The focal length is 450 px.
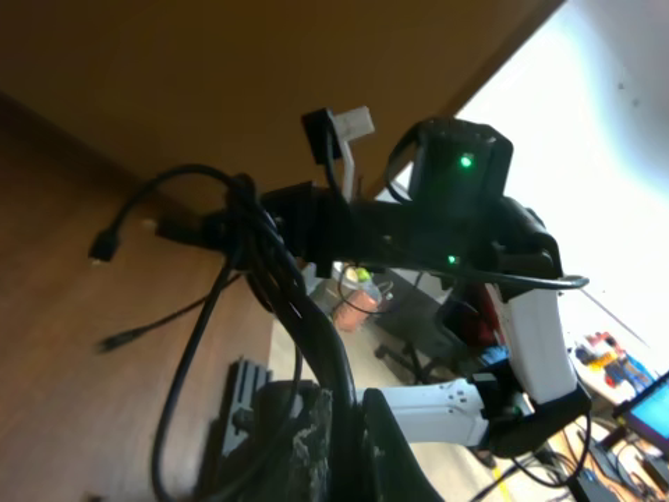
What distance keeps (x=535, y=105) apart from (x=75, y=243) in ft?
7.33

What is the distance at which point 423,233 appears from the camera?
0.37 m

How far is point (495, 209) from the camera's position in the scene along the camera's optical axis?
36.0cm

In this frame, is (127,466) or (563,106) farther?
(563,106)

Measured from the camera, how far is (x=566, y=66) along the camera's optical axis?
7.089ft

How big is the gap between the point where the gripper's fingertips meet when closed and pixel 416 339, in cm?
316.1

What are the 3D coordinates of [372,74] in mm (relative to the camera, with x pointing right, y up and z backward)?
(69, 315, -804)

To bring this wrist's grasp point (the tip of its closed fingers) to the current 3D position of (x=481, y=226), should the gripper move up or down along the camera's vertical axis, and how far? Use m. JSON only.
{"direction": "up", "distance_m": 0.054}

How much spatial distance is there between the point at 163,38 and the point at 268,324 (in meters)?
0.54

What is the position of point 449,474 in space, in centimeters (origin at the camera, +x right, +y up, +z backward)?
(62.3, -120.8, -240.2)

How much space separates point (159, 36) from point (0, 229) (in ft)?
1.34

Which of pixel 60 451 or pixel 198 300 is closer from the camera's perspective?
pixel 60 451

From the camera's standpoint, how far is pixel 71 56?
32.09 inches

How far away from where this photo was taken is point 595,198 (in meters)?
2.49

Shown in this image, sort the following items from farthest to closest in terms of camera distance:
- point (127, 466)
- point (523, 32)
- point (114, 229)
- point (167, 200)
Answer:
point (167, 200) > point (523, 32) > point (114, 229) > point (127, 466)

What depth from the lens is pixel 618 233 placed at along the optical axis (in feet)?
8.50

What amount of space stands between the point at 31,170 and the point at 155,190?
23.2 centimetres

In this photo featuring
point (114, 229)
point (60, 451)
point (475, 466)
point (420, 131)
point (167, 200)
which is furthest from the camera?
point (475, 466)

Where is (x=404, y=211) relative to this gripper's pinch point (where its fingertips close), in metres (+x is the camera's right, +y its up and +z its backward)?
(0.054, 0.066, -0.272)

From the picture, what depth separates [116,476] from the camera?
1.586 ft

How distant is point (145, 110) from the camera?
863 mm

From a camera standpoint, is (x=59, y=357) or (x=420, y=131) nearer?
(x=420, y=131)

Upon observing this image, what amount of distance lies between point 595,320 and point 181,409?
9.834 ft

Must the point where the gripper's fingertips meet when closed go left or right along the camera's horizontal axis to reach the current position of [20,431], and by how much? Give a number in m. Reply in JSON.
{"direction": "left", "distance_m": 0.313}

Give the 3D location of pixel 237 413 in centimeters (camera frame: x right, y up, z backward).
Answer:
(-12.9, -21.7, -61.0)

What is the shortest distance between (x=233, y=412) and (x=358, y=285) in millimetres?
2097

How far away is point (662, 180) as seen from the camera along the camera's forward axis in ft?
7.93
